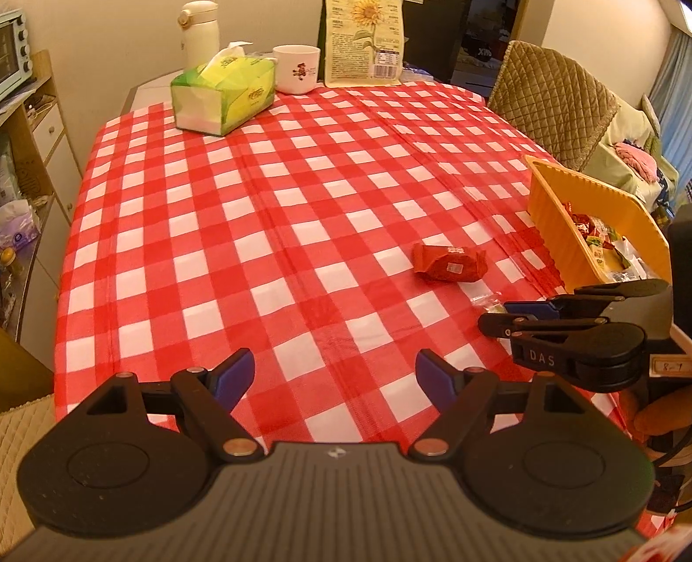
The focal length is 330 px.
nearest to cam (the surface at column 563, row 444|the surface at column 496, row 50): The surface at column 563, row 444
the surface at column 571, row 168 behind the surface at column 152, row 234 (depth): 52.6 centimetres
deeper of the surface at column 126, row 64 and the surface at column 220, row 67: The surface at column 126, row 64
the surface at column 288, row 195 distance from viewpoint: 32.3 centimetres
